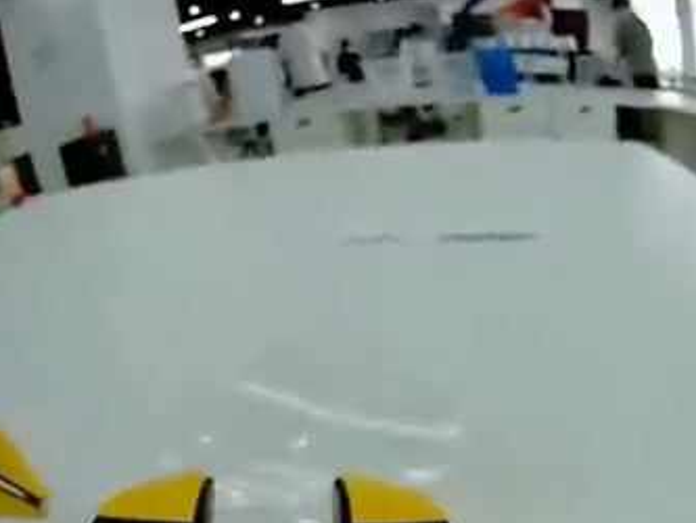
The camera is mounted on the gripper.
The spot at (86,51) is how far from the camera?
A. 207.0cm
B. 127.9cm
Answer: A
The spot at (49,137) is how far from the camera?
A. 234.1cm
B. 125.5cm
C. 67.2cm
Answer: A
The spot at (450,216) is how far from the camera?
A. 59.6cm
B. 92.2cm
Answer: A
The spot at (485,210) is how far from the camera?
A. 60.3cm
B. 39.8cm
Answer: A
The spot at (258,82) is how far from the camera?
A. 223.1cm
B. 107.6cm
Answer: A
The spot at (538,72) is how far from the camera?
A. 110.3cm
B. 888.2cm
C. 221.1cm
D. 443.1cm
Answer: D
